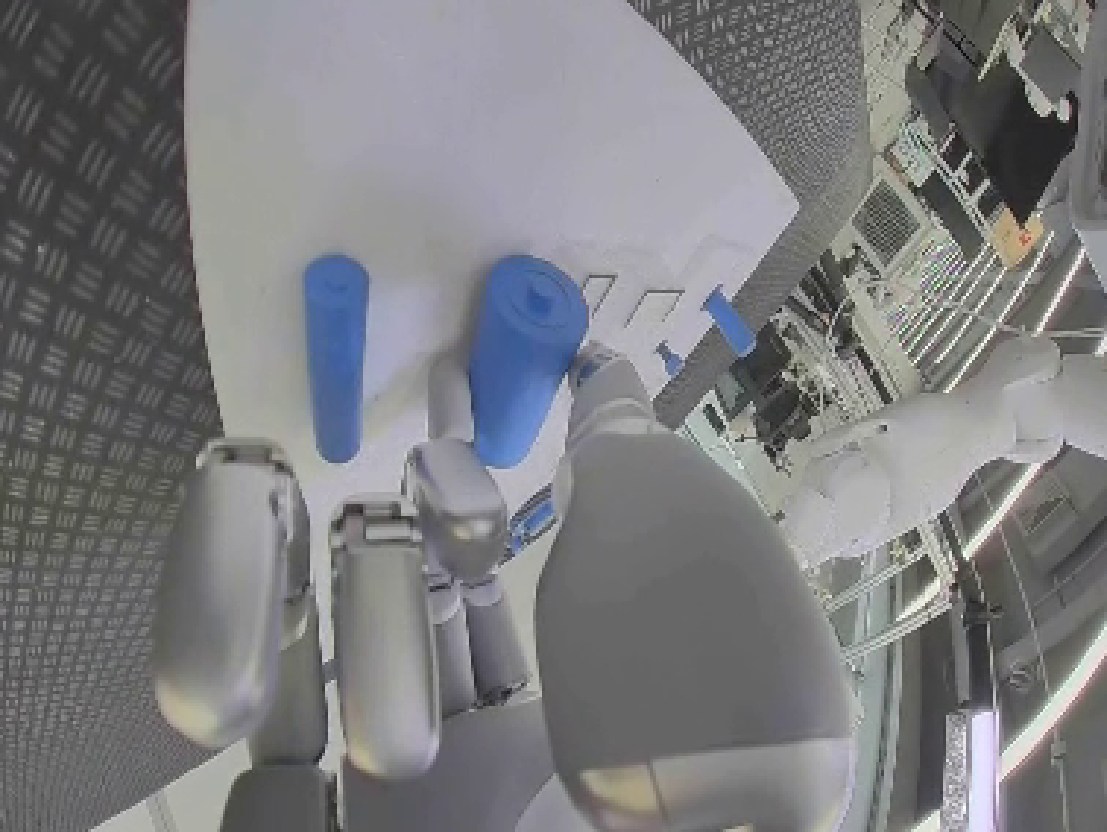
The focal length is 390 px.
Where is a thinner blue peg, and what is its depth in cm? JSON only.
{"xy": [335, 353], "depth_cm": 7.6}
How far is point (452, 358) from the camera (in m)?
0.131
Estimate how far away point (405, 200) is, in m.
0.079
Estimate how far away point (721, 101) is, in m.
0.119
